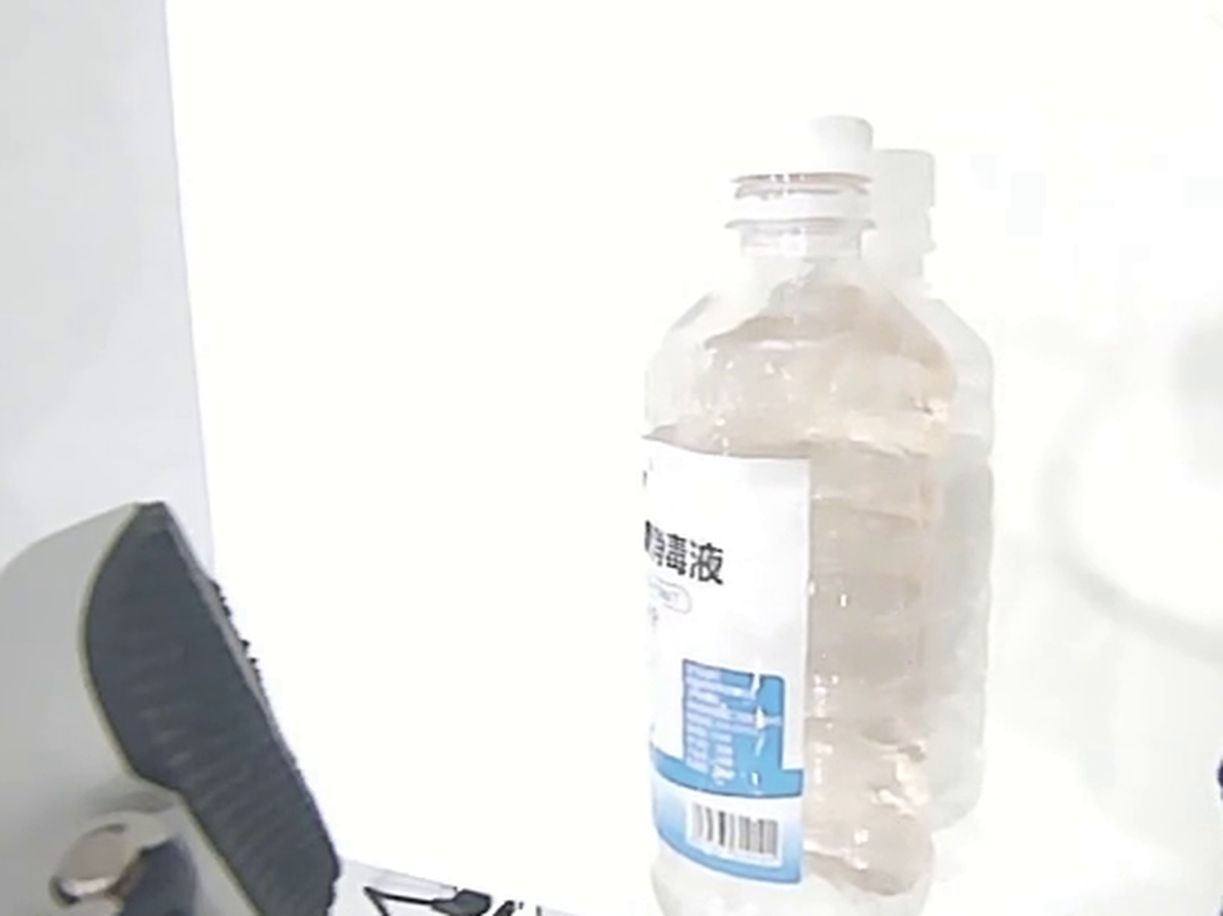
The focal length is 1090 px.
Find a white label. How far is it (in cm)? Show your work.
Position in the image: (724, 530)
Endpoints: (726, 457), (726, 871)
Span in pixels = 871 − 457 = 414 px
True span ≈ 8.6 cm
Distance = focal length × true span ÷ span in pixels = 1090 × 8.6 ÷ 414 = 22.6 cm
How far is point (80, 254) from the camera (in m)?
1.118
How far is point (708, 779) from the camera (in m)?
0.223
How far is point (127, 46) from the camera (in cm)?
104.8
